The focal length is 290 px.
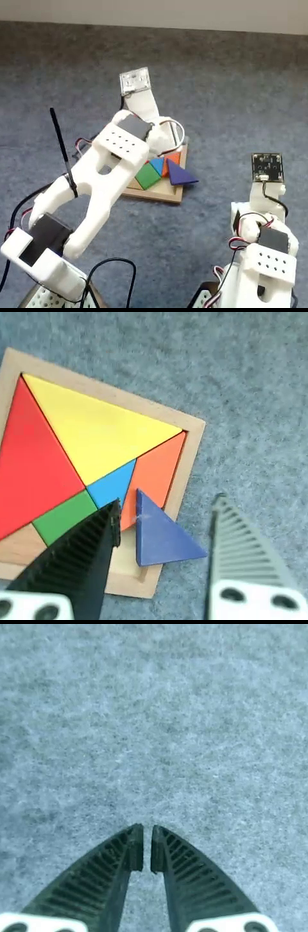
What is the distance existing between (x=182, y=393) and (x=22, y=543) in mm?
131

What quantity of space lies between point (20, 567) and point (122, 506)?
0.067 meters

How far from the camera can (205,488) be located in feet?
0.658

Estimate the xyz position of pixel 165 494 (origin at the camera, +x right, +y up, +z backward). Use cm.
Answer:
(0.7, -1.8, -18.4)

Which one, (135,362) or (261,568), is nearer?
(261,568)

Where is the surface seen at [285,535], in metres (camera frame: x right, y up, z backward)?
(0.099, -0.053, -0.226)

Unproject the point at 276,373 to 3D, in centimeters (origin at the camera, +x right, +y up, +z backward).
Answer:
(8.3, 6.3, -20.5)

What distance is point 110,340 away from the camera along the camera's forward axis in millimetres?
168

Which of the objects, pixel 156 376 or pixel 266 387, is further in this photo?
pixel 266 387

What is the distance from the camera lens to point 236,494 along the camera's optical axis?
209 millimetres

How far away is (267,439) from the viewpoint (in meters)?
0.211

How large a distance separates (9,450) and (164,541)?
0.346ft

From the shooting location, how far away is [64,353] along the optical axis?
0.162 meters

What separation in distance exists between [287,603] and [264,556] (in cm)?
1.8

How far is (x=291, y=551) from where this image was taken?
23.0 cm

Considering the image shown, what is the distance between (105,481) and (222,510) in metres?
0.079

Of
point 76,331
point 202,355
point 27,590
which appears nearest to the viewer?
point 27,590

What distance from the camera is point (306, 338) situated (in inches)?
8.20

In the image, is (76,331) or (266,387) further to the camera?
(266,387)

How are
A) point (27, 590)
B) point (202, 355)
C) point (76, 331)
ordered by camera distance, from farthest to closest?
point (202, 355) > point (76, 331) > point (27, 590)

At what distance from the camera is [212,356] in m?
0.189

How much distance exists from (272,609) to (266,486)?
0.155 metres

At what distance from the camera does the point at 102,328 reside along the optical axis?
166 millimetres
